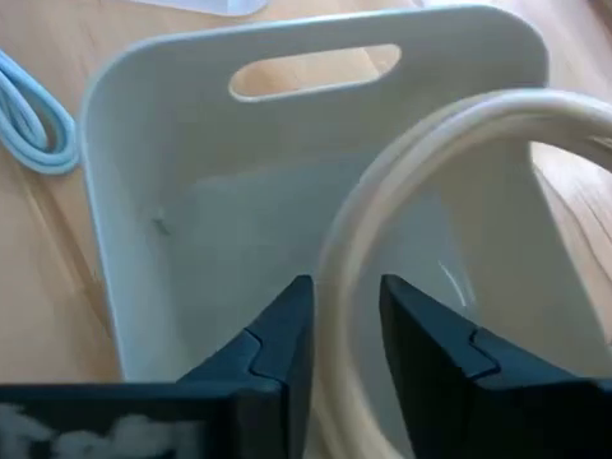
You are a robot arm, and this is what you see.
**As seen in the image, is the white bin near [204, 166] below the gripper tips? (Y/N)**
N

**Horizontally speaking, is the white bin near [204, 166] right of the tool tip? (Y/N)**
N

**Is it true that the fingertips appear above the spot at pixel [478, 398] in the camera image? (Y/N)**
Y

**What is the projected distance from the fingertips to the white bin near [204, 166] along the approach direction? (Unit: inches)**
2.1

